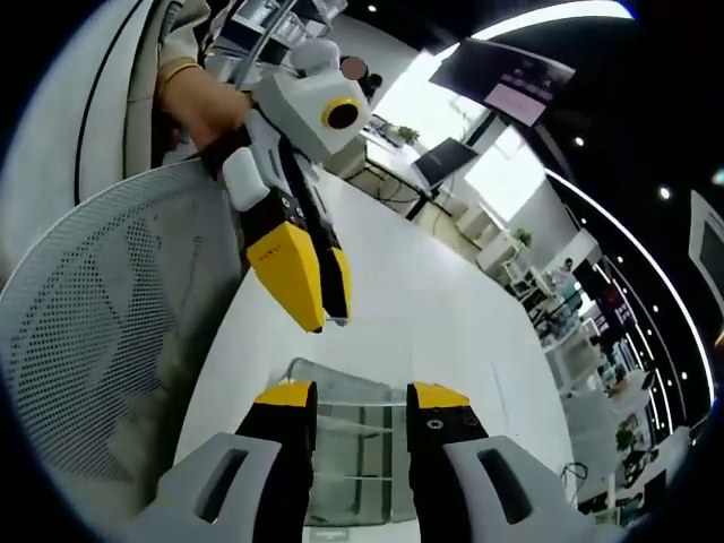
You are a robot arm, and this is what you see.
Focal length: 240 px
Pixel (545, 167) — depth in centimetres? Round it. Say it as you would aloud. Answer: three hundred eighty-two centimetres
How far is pixel (488, 177) from pixel (341, 139) in centimetres? Round it. Say it as you would aloud. Answer: five hundred twenty-five centimetres
Quick one: depth of pixel (454, 259) in centimetres? Round it. Say it as you would aloud. Answer: eighty-one centimetres
Report the depth value at pixel (341, 139). Answer in centimetres. Round it. Say it as you would aloud. Answer: sixteen centimetres
Say the depth of pixel (454, 276). Answer in centimetres. Round it. Say it as you would aloud. Answer: seventy centimetres
